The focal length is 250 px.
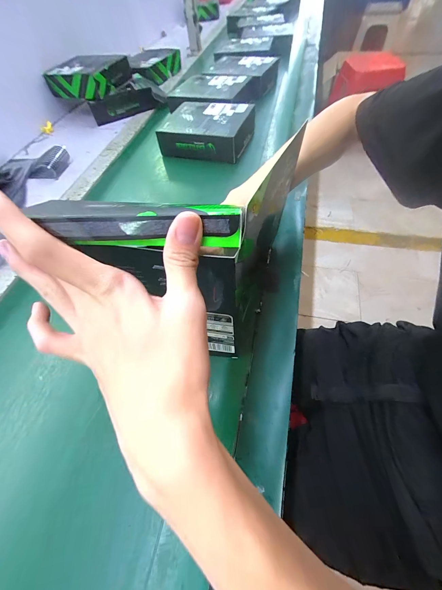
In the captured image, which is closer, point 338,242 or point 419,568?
point 419,568

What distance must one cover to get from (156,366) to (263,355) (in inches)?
8.06

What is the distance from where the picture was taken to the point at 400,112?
28.2 cm

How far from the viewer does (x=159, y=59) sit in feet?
2.713

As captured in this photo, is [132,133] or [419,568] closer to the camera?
[419,568]

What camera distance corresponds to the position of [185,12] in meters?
1.132

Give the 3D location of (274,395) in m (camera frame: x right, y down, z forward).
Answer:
(0.060, 0.114, 0.282)

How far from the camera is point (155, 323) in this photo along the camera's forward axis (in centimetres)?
13.4

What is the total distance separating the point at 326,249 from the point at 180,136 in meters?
1.050

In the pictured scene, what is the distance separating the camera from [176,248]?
5.71 inches

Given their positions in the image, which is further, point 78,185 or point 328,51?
point 328,51

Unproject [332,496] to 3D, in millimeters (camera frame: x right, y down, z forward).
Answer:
(174, 316, 390)

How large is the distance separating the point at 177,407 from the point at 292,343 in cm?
22.1

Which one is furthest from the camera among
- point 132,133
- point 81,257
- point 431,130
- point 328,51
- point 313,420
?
point 328,51

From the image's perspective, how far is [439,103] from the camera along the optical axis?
248mm

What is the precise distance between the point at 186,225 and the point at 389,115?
31.5cm

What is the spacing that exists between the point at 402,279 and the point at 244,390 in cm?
125.1

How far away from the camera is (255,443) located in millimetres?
256

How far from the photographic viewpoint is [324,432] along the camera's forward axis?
0.440 metres

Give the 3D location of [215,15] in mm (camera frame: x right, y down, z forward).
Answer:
(-31, -1470, 1308)

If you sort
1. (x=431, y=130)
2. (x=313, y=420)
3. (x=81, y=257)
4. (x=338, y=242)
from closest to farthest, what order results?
(x=81, y=257), (x=431, y=130), (x=313, y=420), (x=338, y=242)

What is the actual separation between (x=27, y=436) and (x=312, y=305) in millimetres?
1089

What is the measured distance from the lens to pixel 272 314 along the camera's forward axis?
0.340 metres
